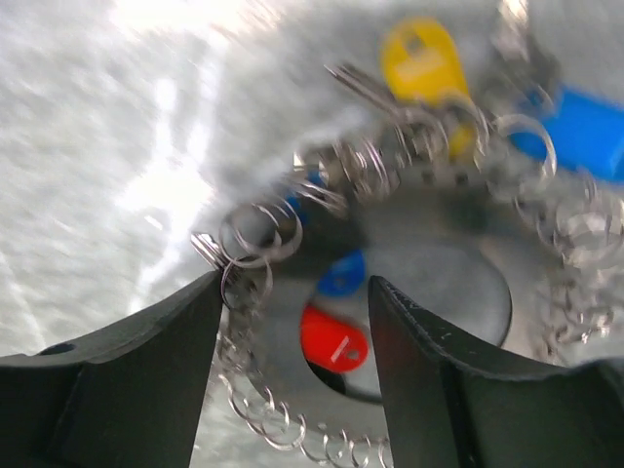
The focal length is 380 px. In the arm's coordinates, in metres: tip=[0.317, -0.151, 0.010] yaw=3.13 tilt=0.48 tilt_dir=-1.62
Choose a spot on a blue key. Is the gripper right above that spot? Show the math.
Blue key: pixel (345, 277)
Spot straight below the gripper: (295, 281)
Error right in the image: about 0.020 m
Error up in the image: about 0.001 m
Image right, in the arm's axes = (cos(yaw), sin(yaw)) = (cos(3.13), sin(3.13)) = (-1.000, 0.012)
Image up, in the arm's axes = (-sin(yaw), cos(yaw)) = (-0.012, -1.000)
Move = error right * image right + error up * image up = 0.020 * (-1.000, 0.012) + 0.001 * (-0.012, -1.000) = (-0.020, -0.001) m
New position = tip + move = (0.317, -0.151) + (-0.020, -0.001) = (0.297, -0.152) m
Distance to move = sqrt((-0.020)^2 + (-0.001)^2) = 0.02002 m
Lined up (within 0.02 m)? 0.02002 >= 0.02, so no
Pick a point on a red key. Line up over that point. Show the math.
Red key: pixel (334, 345)
Spot straight below the gripper: (295, 281)
Error right in the image: about 0.016 m
Error up in the image: about -0.030 m
Image right, in the arm's axes = (cos(yaw), sin(yaw)) = (cos(3.13), sin(3.13)) = (-1.000, 0.012)
Image up, in the arm's axes = (-sin(yaw), cos(yaw)) = (-0.012, -1.000)
Move = error right * image right + error up * image up = 0.016 * (-1.000, 0.012) + (-0.030) * (-0.012, -1.000) = (-0.016, 0.030) m
New position = tip + move = (0.317, -0.151) + (-0.016, 0.030) = (0.301, -0.121) m
Distance to move = sqrt((-0.016)^2 + 0.030^2) = 0.034 m
Lined up before the move (within 0.02 m)? 0.034 >= 0.02, so no
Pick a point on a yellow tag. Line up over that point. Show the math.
Yellow tag: pixel (421, 65)
Spot straight below the gripper: (295, 281)
Error right in the image: about 0.040 m
Error up in the image: about 0.077 m
Image right, in the arm's axes = (cos(yaw), sin(yaw)) = (cos(3.13), sin(3.13)) = (-1.000, 0.012)
Image up, in the arm's axes = (-sin(yaw), cos(yaw)) = (-0.012, -1.000)
Move = error right * image right + error up * image up = 0.040 * (-1.000, 0.012) + 0.077 * (-0.012, -1.000) = (-0.041, -0.077) m
New position = tip + move = (0.317, -0.151) + (-0.041, -0.077) = (0.276, -0.228) m
Distance to move = sqrt((-0.041)^2 + (-0.077)^2) = 0.087 m
Lined up before the move (within 0.02 m)? 0.087 >= 0.02, so no
